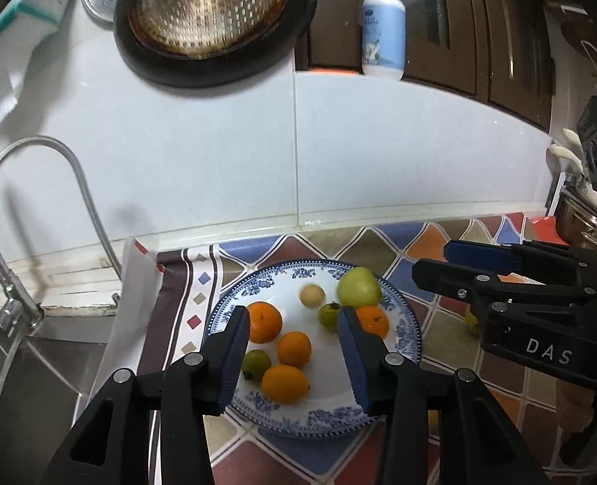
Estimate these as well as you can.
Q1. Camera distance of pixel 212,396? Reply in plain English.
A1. It's 6.4 cm away.

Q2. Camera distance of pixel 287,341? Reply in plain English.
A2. It's 20.5 cm away.

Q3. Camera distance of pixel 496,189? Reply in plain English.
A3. It's 38.2 cm away.

